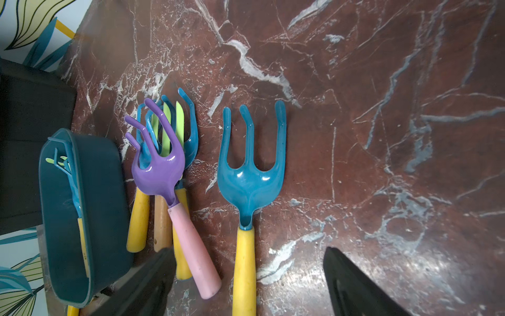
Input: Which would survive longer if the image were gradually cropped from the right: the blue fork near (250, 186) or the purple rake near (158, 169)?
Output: the purple rake
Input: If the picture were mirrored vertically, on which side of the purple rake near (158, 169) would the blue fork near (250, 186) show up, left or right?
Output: right
